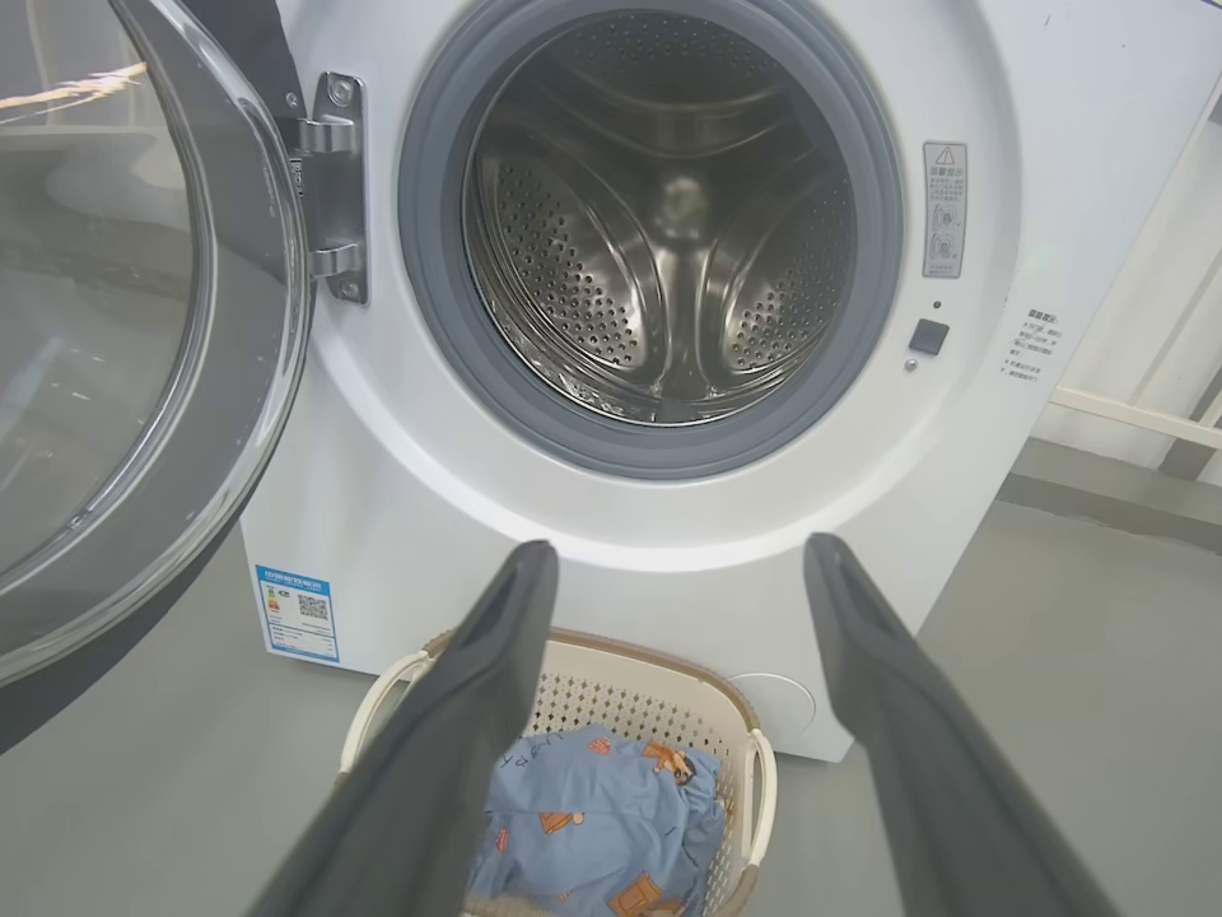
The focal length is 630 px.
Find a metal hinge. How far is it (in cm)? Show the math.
Position in the image: (321, 138)
Opposite edges: (323, 74), (328, 283)
Size in pixels = √((328 − 323)² + (283 − 74)²) = 209 px
True size ≈ 11.8 cm
Distance from the camera = focal length × true size / size in pixels = 630 × 11.8 / 209 = 35.6 cm
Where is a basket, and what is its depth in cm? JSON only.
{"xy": [615, 685], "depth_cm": 54.0}
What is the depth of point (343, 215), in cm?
38.0
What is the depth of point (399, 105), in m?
0.361
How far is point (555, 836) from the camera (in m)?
0.420
